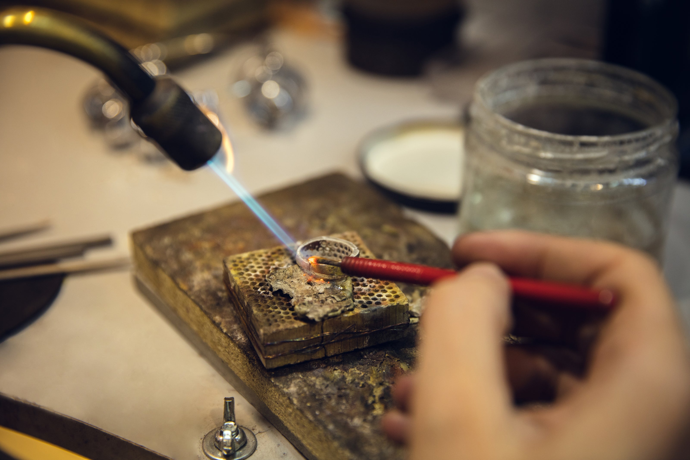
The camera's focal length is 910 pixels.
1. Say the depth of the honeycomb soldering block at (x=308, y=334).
32.9cm
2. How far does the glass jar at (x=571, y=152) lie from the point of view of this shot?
39.2cm
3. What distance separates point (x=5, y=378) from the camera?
36.8cm
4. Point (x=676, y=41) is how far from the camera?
50.5cm
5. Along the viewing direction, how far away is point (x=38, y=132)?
55.9cm
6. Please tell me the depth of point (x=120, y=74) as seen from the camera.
34.1cm
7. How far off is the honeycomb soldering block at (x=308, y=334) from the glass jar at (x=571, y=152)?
14.6cm
